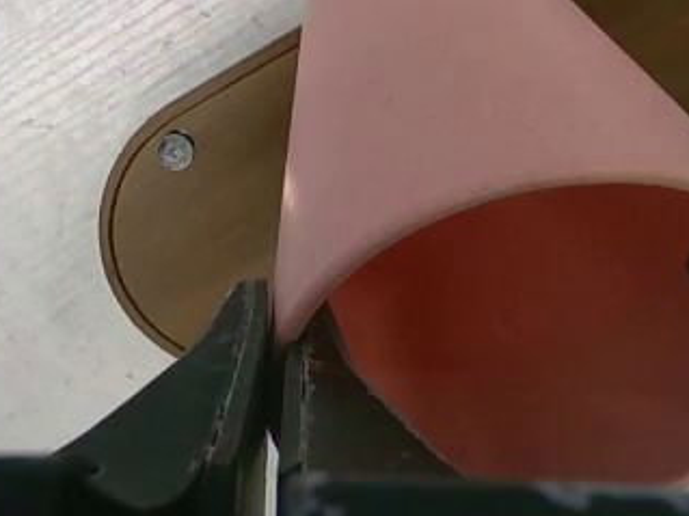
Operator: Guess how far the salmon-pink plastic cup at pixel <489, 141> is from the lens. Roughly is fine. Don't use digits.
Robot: one hundred fourteen millimetres
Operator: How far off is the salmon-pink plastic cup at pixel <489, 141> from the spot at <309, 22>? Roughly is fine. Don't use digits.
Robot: one hundred five millimetres
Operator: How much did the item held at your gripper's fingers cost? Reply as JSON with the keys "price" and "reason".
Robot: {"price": null, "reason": "can't tell the cost from the photo"}
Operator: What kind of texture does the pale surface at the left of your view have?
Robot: Faint wood-grain-like streaks
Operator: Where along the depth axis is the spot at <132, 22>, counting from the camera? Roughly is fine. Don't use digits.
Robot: two hundred seventy-seven millimetres
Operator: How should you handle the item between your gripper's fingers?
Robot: Grip its wall firmly enough to hold it but gently enough not to bend or crack it.
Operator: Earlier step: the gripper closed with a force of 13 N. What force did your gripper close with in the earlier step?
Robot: 13 N
